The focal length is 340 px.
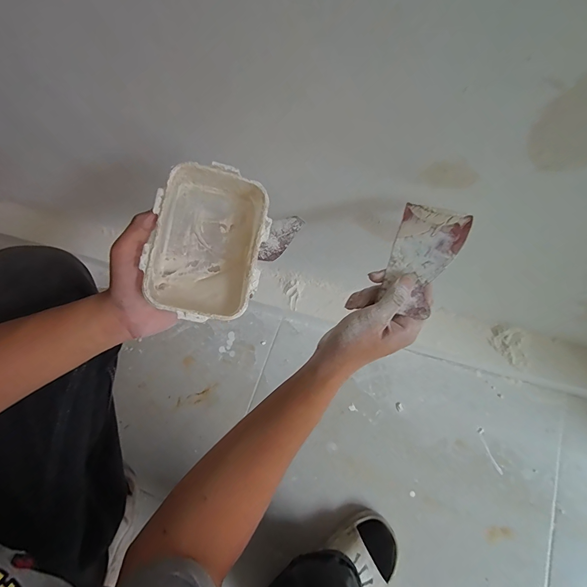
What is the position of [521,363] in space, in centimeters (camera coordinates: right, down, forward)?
(43.6, 13.4, 65.6)

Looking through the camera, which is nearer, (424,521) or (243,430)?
(243,430)

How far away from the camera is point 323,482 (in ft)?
2.148

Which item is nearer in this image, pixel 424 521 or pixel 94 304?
pixel 94 304

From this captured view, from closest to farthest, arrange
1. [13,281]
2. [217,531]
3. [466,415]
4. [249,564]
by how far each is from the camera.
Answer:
[217,531] < [13,281] < [249,564] < [466,415]

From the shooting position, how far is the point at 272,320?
774 millimetres

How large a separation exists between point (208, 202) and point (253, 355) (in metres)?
0.451

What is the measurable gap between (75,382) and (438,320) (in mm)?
616

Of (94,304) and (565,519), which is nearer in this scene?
(94,304)

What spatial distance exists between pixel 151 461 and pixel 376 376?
19.21 inches

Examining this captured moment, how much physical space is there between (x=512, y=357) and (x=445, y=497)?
0.965ft

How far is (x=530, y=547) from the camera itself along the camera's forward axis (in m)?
0.604

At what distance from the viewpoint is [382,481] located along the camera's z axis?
65.8 centimetres

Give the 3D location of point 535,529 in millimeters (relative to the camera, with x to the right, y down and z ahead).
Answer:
(434, 423, 615)

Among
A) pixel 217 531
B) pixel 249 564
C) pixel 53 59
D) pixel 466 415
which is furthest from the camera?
pixel 466 415

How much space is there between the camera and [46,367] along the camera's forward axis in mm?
325

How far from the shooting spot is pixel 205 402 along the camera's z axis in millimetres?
722

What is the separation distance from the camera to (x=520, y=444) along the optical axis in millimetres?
670

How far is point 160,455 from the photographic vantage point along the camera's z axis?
0.686m

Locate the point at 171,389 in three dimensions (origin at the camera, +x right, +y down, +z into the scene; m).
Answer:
(-0.263, 0.206, 0.732)

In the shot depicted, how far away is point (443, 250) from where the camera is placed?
367 millimetres

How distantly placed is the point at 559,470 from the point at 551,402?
0.125 meters

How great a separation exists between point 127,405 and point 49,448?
1.233ft
